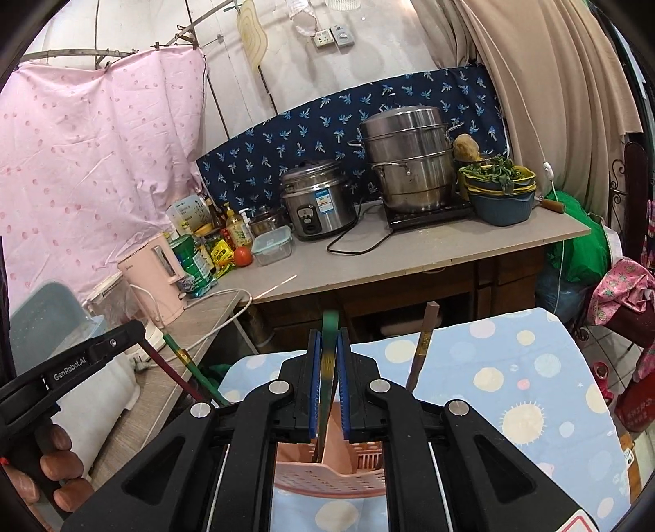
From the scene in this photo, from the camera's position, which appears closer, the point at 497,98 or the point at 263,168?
the point at 497,98

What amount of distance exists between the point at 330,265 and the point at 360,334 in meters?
0.36

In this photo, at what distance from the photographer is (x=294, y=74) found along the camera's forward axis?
924mm

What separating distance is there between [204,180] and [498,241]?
4.319 ft

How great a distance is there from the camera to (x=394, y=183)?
2.384 feet

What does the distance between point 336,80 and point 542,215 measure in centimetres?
102.7

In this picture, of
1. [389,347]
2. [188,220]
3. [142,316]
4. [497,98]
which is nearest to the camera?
[389,347]

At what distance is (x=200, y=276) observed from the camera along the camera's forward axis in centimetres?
81.2

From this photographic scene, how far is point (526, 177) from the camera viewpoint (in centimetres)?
50.5

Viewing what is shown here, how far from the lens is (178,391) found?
1.322 feet

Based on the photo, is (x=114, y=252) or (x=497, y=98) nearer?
(x=114, y=252)

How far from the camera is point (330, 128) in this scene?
95.6cm

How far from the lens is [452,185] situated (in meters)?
0.72

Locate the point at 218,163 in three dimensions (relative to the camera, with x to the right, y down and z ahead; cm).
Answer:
(-55.2, -55.6, 109.6)

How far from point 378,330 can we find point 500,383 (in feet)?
2.73

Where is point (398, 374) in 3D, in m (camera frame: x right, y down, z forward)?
(0.111, 0.160, 0.375)

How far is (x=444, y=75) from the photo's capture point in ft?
2.46
